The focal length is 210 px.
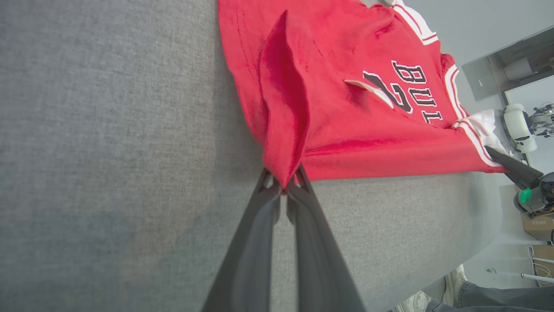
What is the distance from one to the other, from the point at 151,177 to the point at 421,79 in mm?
335

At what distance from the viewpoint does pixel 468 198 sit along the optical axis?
337 millimetres

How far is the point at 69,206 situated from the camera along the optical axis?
0.087 metres

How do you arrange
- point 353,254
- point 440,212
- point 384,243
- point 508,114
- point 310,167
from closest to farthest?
point 310,167, point 353,254, point 384,243, point 440,212, point 508,114

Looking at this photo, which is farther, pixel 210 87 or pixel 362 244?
pixel 362 244

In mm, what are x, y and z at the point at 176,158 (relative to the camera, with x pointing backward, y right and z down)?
(-113, -54, 5)

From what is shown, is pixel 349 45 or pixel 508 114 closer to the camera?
pixel 349 45

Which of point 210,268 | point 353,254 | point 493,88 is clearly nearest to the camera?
point 210,268

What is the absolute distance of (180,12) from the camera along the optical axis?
0.416 feet

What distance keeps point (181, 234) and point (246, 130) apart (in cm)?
7.0

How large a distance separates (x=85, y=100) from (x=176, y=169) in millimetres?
52

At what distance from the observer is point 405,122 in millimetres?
220

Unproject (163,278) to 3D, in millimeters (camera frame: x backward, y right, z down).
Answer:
(-104, -57, 65)

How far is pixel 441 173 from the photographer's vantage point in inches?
10.08

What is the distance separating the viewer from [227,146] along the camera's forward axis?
128mm

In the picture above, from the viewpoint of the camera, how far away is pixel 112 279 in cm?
9.2

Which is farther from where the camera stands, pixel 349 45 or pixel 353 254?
pixel 349 45

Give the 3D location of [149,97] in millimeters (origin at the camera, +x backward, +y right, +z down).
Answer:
(-110, -67, -28)

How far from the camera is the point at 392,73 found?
248mm

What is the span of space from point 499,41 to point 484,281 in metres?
1.281

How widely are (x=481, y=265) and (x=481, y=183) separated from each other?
1292 millimetres

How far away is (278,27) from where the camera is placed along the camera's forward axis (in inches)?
5.65

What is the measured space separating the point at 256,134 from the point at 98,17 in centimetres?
10.2
